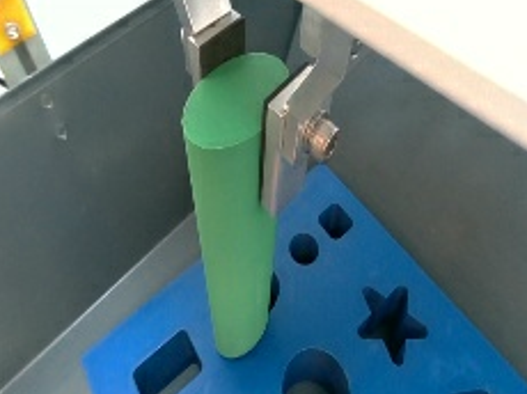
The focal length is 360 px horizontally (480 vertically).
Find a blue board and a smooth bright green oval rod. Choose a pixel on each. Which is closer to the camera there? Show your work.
Blue board: pixel (411, 385), depth ~ 22.5 cm
Smooth bright green oval rod: pixel (223, 115), depth ~ 12.1 cm
Comparison: 12.1 < 22.5
Closer: smooth bright green oval rod
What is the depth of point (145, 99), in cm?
29.9
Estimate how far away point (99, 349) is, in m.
0.26
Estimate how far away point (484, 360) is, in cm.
22.9
